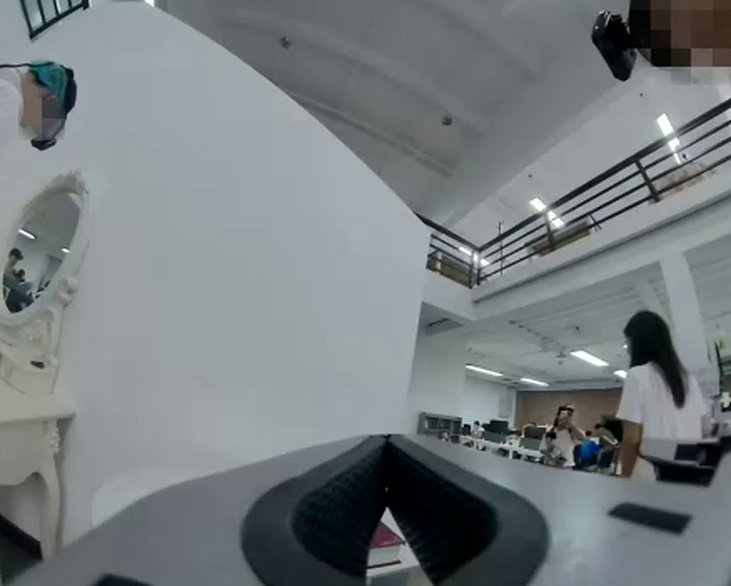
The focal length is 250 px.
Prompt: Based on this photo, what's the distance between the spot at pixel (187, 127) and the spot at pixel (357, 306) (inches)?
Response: Roughly 50.2 inches.

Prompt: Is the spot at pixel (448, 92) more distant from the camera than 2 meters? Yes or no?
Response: Yes.

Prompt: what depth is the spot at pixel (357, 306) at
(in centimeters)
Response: Roughly 109.3 centimeters.

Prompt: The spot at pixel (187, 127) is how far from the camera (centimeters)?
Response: Roughly 103.4 centimeters.

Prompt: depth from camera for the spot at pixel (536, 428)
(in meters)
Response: Roughly 4.360 meters.

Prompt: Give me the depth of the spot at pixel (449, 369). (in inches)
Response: Roughly 170.4 inches.

